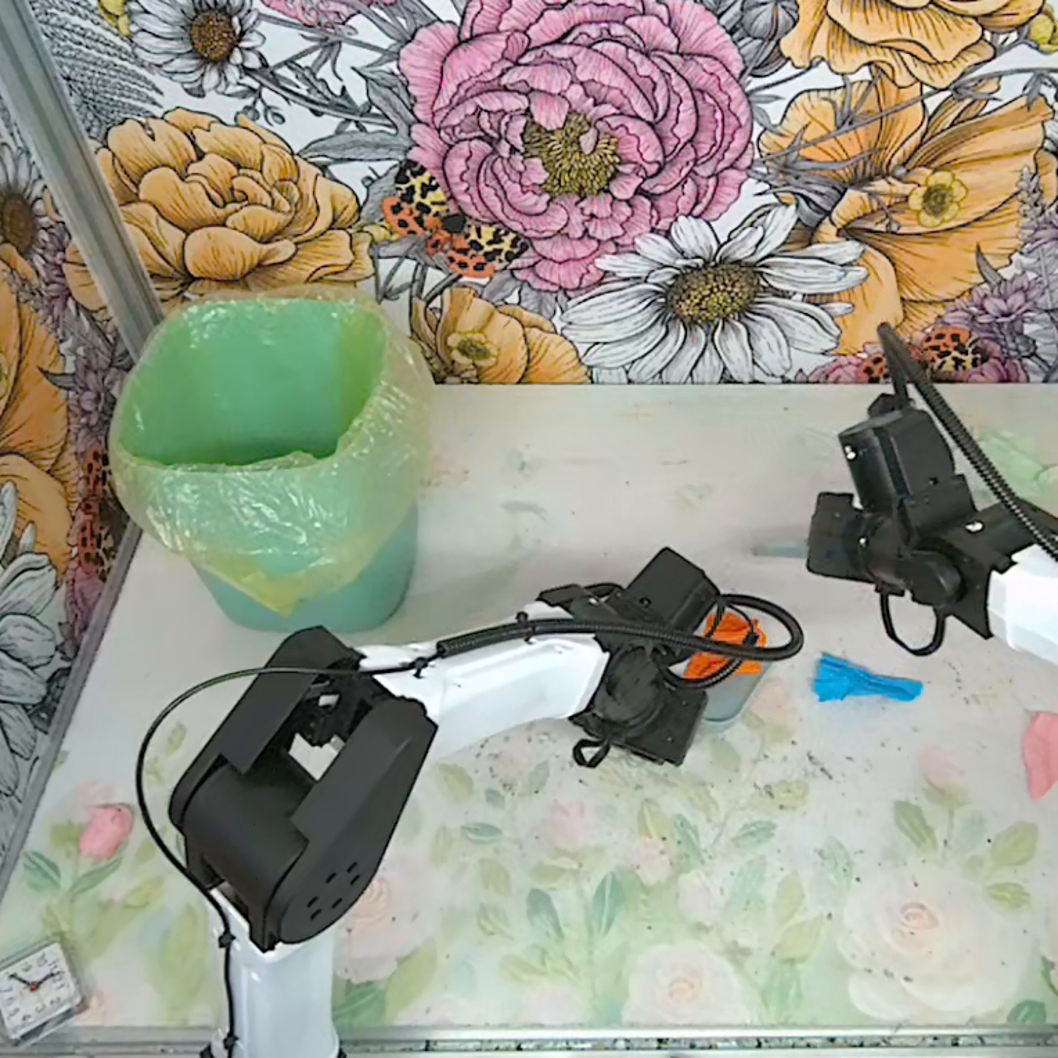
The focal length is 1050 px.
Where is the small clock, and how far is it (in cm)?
(35, 992), 79.3 cm
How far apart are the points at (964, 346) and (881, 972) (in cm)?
70.6
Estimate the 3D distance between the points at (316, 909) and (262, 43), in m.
0.77
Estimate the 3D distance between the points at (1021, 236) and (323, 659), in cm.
89.3
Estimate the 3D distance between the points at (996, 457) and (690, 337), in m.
0.37
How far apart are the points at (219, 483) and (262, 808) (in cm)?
36.6
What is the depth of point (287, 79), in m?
0.97
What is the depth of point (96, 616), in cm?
108.1
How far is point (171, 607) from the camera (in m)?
1.02
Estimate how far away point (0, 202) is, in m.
0.92
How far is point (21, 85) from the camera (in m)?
0.92
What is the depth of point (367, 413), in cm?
85.7
